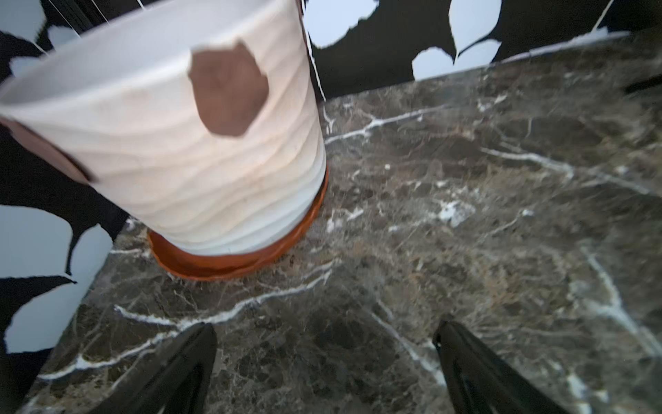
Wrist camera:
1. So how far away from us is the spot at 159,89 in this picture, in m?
0.106m
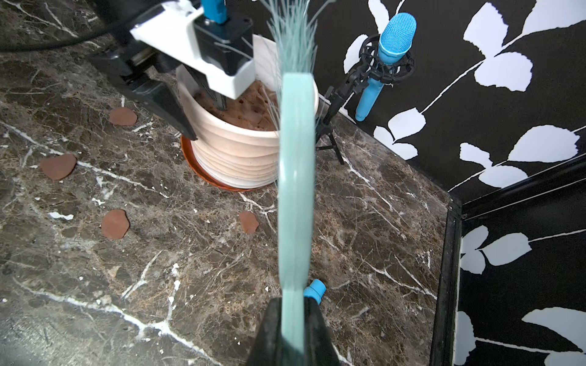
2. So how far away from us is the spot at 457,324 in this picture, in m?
0.472m
